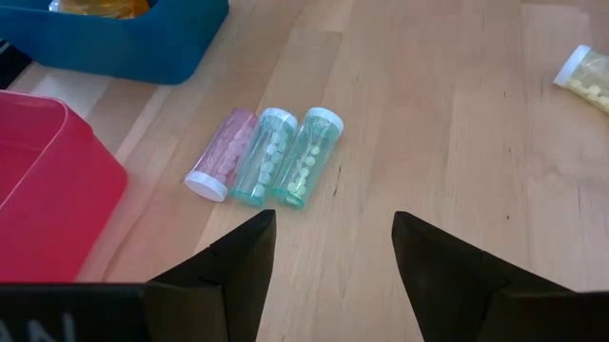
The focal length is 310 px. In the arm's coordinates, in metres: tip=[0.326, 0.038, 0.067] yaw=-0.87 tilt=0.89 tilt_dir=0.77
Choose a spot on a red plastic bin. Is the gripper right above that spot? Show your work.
Red plastic bin: pixel (62, 174)
Going straight down, the gripper lands at: (337, 278)
Gap right in the picture: about -0.146 m
Gap up in the picture: about 0.044 m
Picture right, in the arm's axes = (cos(yaw), sin(yaw)) = (cos(-0.87), sin(-0.87)) = (0.645, -0.764)
Picture up, in the arm's axes = (-sin(yaw), cos(yaw)) = (0.764, 0.645)
Move = gap right * picture right + gap up * picture up = -0.146 * (0.645, -0.764) + 0.044 * (0.764, 0.645) = (-0.061, 0.140) m
New position = tip + move = (0.326, 0.038) + (-0.061, 0.140) = (0.265, 0.178) m
Distance to move = sqrt((-0.061)^2 + 0.140^2) = 0.153 m
Lined up (within 0.02 m)? 0.153 >= 0.02, so no
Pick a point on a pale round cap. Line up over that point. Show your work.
Pale round cap: pixel (204, 184)
Going straight down, the gripper lands at: (337, 278)
Gap right in the picture: about -0.079 m
Gap up in the picture: about 0.051 m
Picture right, in the arm's axes = (cos(yaw), sin(yaw)) = (cos(-0.87), sin(-0.87)) = (0.645, -0.764)
Picture up, in the arm's axes = (-sin(yaw), cos(yaw)) = (0.764, 0.645)
Move = gap right * picture right + gap up * picture up = -0.079 * (0.645, -0.764) + 0.051 * (0.764, 0.645) = (-0.012, 0.093) m
New position = tip + move = (0.326, 0.038) + (-0.012, 0.093) = (0.314, 0.131) m
Distance to move = sqrt((-0.012)^2 + 0.093^2) = 0.094 m
Lined up to begin with (within 0.02 m)? 0.094 >= 0.02, so no
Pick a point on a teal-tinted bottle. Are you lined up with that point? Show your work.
Teal-tinted bottle: pixel (322, 127)
Going straight down, the gripper lands at: (337, 278)
Gap right in the picture: about -0.006 m
Gap up in the picture: about 0.089 m
Picture right, in the arm's axes = (cos(yaw), sin(yaw)) = (cos(-0.87), sin(-0.87)) = (0.645, -0.764)
Picture up, in the arm's axes = (-sin(yaw), cos(yaw)) = (0.764, 0.645)
Move = gap right * picture right + gap up * picture up = -0.006 * (0.645, -0.764) + 0.089 * (0.764, 0.645) = (0.064, 0.062) m
New position = tip + move = (0.326, 0.038) + (0.064, 0.062) = (0.390, 0.100) m
Distance to move = sqrt(0.064^2 + 0.062^2) = 0.089 m
Lined up (within 0.02 m)? 0.089 >= 0.02, so no
